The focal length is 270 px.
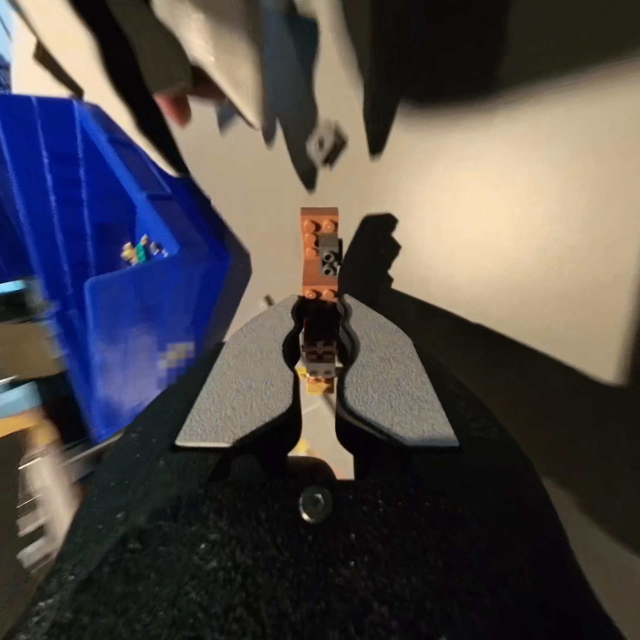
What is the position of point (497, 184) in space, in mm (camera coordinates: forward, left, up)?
(106, -70, 53)

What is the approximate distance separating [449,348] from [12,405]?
21.288 ft

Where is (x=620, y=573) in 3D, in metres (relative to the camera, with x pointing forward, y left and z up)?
(0.111, -0.124, -0.104)

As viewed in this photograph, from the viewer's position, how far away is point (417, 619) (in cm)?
3.7

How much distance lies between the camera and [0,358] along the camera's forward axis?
1357mm

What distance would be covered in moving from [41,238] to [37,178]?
0.244ft

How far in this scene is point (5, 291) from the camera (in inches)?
84.23

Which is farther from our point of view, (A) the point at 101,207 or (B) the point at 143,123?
(A) the point at 101,207

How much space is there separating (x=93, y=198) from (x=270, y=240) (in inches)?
9.95

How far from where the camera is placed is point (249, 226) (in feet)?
0.68

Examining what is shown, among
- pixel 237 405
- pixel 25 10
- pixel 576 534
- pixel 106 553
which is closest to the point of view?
pixel 106 553

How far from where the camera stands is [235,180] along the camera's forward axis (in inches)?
8.10

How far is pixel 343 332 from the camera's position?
100mm

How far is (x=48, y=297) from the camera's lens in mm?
365

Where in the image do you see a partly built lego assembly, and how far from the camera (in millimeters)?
[319, 256], 119 millimeters

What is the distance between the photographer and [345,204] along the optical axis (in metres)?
0.15

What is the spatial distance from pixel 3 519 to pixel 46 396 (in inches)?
81.26

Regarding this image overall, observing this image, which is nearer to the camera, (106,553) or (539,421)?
(106,553)
